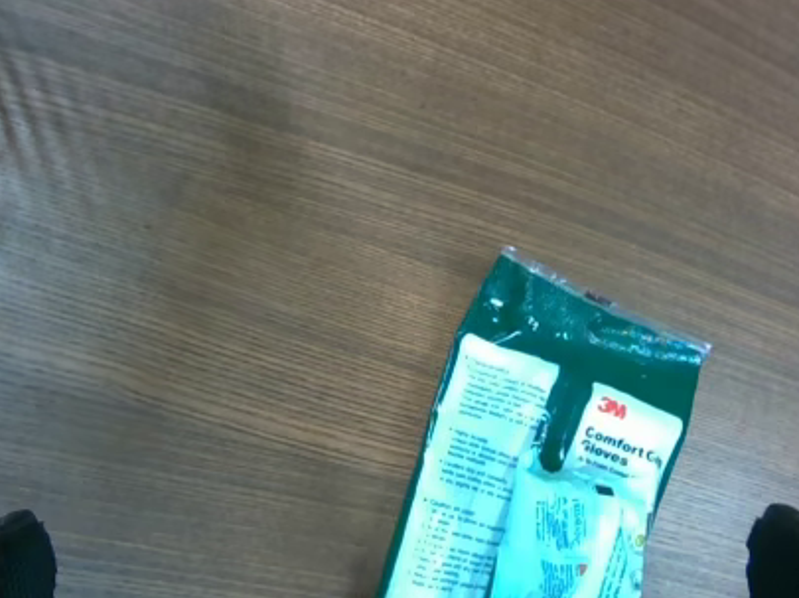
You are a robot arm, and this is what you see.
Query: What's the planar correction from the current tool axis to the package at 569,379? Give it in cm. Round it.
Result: 7 centimeters right and 9 centimeters down.
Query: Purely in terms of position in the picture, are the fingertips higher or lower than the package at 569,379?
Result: Lower.
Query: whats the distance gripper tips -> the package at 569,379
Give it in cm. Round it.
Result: 23 centimeters.
